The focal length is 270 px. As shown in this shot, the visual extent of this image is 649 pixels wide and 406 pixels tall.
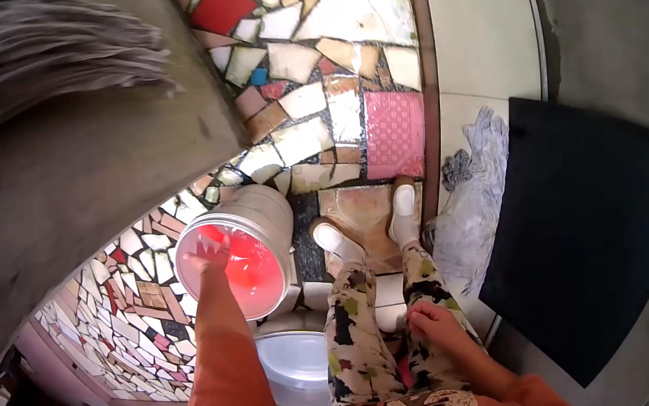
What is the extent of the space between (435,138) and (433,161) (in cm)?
8.0

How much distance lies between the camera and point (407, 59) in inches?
30.07

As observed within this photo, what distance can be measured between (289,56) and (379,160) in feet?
1.512

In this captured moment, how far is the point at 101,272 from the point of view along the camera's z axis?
104.1 cm

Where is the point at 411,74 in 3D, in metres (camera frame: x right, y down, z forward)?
(0.290, -0.428, 0.775)

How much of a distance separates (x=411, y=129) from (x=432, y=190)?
0.712 feet

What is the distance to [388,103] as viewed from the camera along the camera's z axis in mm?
819

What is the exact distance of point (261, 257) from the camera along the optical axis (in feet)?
2.136

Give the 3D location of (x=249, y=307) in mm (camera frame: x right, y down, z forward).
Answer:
(-216, 301, 704)

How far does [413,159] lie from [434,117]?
7.08 inches

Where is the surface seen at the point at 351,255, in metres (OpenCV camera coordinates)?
(0.093, 0.179, 0.904)

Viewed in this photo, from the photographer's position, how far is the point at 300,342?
1082mm

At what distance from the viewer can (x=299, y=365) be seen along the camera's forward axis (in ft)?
3.613

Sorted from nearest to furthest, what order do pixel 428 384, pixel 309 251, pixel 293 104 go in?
1. pixel 428 384
2. pixel 293 104
3. pixel 309 251

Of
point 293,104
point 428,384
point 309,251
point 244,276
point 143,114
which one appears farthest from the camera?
point 309,251

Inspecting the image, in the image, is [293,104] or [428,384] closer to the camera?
[428,384]

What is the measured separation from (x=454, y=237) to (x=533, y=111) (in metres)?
0.540

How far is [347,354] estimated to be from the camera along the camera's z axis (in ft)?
1.664

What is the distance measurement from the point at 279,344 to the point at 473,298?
912 millimetres

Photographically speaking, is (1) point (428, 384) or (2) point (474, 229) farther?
(2) point (474, 229)

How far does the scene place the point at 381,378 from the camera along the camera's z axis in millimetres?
471

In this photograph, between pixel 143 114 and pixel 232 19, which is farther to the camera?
pixel 232 19

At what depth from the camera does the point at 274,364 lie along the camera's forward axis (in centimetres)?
115.6
